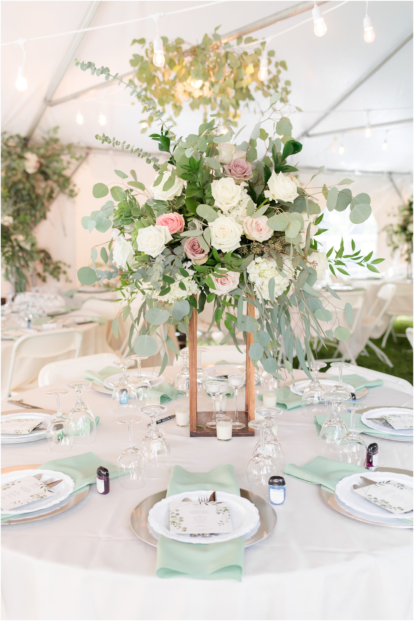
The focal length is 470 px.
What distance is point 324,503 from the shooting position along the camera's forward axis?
119cm

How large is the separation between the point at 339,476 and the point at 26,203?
21.8 feet

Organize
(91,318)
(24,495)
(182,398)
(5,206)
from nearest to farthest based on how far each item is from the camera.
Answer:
(24,495) < (182,398) < (91,318) < (5,206)

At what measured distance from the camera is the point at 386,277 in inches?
340

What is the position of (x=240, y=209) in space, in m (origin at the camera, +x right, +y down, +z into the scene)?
(0.10, -0.29, 1.36)

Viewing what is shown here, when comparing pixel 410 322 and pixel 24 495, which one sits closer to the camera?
pixel 24 495

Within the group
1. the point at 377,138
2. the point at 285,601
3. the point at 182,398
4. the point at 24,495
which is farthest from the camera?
the point at 377,138

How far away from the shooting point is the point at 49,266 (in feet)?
25.3

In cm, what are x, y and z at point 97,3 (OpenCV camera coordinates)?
(-91, -257, 395)

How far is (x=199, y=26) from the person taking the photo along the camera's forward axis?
460 centimetres

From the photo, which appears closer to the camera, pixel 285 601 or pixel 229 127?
pixel 285 601

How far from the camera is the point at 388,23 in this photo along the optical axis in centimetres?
503

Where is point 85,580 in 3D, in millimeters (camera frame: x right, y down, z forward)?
(-241, 535, 936)

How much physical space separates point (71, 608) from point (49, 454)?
0.61 metres

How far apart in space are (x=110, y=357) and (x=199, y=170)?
1593mm

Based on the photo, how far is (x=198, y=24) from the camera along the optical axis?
4574 mm

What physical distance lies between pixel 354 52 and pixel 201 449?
552 cm

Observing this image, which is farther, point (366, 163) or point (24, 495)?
point (366, 163)

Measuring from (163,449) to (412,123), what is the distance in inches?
330

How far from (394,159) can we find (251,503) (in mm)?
10131

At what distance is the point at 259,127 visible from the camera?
4.57 feet

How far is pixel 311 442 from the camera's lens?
1.58 m

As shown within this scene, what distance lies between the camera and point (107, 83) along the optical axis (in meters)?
5.60
